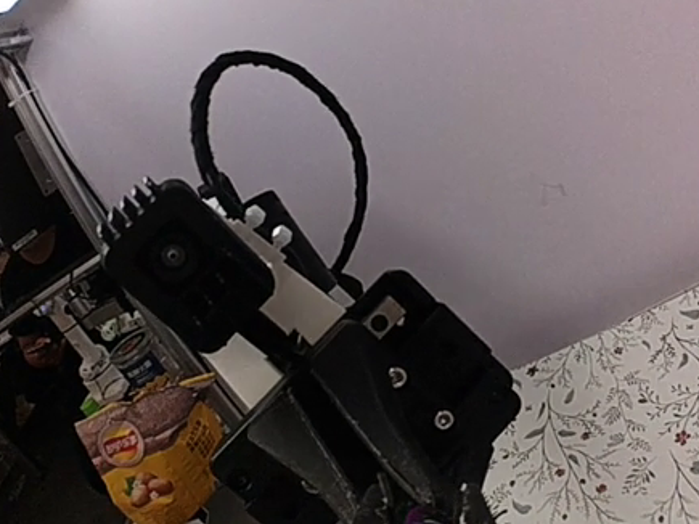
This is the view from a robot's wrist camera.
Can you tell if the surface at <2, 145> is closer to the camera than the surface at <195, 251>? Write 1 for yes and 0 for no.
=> 0
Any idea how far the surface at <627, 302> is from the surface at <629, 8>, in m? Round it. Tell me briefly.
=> Close to 0.43 m.
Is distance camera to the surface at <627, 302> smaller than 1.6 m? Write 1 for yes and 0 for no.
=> 1
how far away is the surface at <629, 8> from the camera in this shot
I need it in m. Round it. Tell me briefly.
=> Estimated at 0.57 m.
